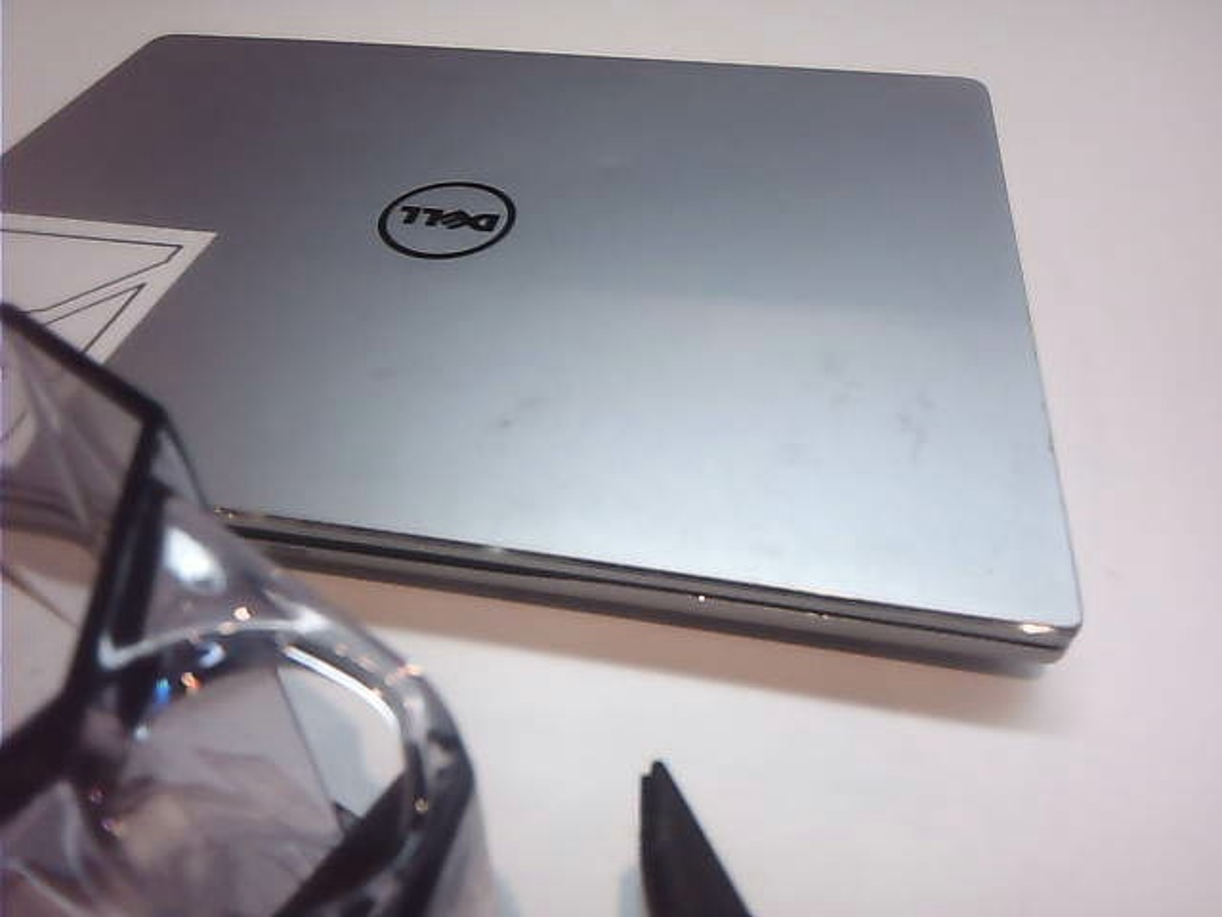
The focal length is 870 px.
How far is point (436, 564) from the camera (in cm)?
18.4
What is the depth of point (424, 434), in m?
0.20
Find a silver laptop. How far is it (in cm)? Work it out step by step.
Location: (596, 333)
Edge pixels: (34, 312), (1037, 370)
Apparent span = √((1037 − 34)² + (370 − 312)²) = 1005 px
Real span ≈ 25.6 cm
Distance = focal length × real span / apparent span = 870 × 25.6 / 1005 = 22.2 cm
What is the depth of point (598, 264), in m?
0.24
